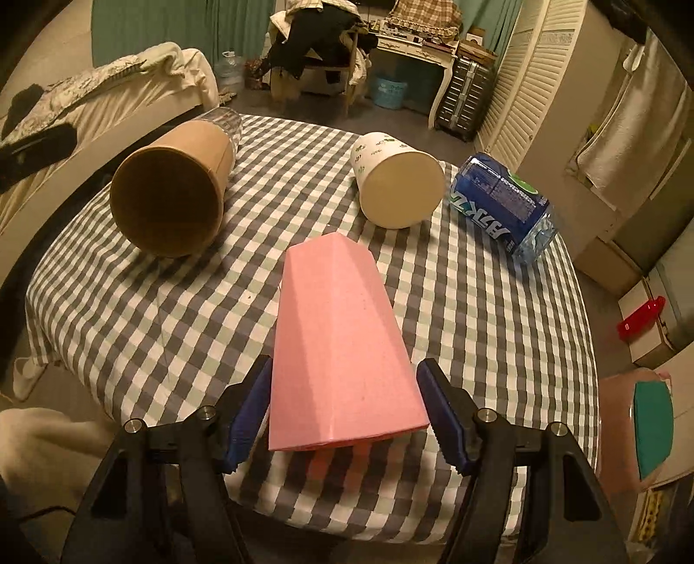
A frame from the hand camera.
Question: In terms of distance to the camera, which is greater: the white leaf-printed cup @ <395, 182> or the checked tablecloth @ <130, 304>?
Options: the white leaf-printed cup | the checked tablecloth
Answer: the white leaf-printed cup

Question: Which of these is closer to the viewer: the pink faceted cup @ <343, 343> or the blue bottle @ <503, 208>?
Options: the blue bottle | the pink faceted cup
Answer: the pink faceted cup

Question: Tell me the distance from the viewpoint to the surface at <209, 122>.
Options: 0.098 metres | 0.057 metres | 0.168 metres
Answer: 0.168 metres

